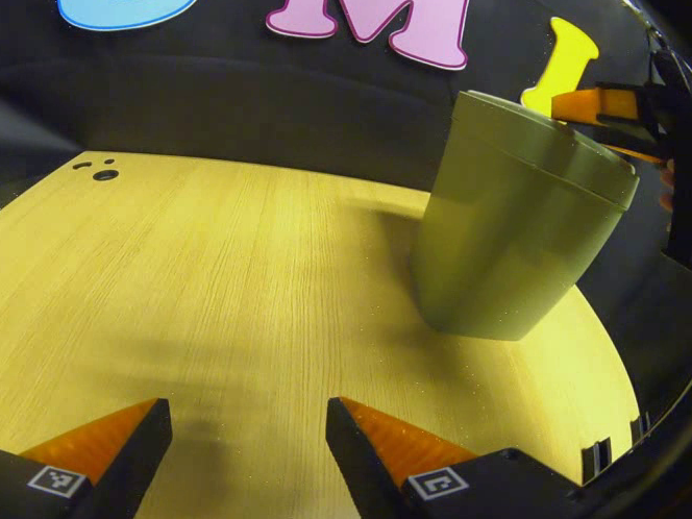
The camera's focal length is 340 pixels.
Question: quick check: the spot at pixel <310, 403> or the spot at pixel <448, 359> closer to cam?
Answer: The spot at pixel <310, 403>

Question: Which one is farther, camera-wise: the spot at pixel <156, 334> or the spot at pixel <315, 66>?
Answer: The spot at pixel <315, 66>

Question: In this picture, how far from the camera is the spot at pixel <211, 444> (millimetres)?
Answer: 209 mm

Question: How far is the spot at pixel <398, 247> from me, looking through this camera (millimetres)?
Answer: 529 mm

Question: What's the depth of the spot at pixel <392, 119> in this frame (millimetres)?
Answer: 559 mm

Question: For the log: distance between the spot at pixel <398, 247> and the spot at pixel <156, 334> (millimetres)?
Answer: 379 mm

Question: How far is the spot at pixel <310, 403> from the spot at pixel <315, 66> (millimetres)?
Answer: 543 mm

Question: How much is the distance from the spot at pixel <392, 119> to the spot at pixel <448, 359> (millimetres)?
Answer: 455 mm

